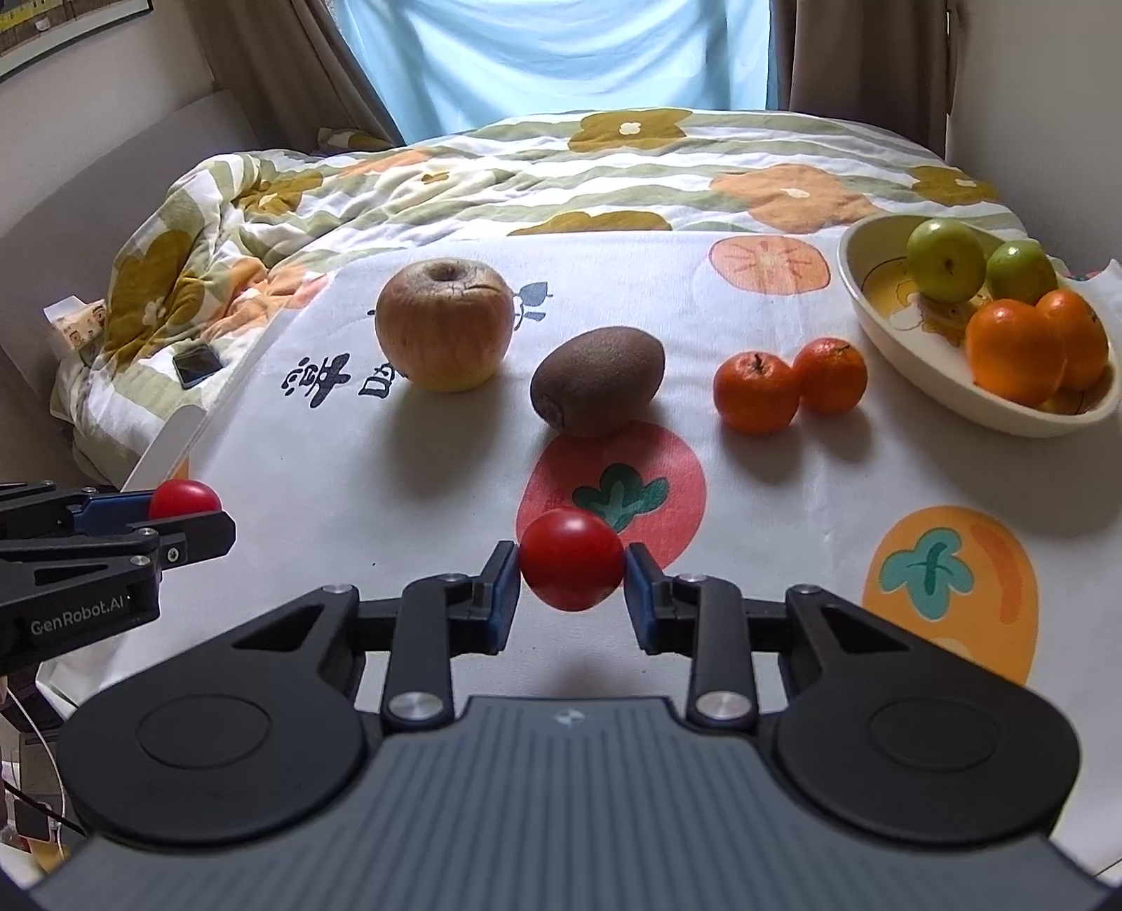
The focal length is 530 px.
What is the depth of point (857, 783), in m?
0.04
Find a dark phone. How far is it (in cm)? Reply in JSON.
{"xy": [198, 364], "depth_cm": 72.0}
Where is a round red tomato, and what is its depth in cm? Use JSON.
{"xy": [571, 558], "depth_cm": 12.8}
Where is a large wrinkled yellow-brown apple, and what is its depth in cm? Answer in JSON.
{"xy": [444, 323], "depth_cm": 23.6}
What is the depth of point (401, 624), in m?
0.08
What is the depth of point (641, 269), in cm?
33.3
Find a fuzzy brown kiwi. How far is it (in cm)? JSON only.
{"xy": [597, 381], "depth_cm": 22.2}
